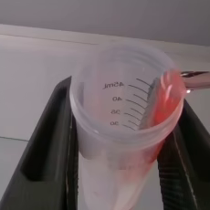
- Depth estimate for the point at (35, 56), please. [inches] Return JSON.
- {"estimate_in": 32.6}
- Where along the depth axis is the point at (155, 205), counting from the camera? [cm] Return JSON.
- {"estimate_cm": 100.4}
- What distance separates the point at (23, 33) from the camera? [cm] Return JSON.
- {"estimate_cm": 81.2}
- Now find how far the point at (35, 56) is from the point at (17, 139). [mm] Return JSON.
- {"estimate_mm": 422}
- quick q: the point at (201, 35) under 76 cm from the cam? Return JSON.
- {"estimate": false}
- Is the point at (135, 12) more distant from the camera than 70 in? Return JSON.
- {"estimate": false}
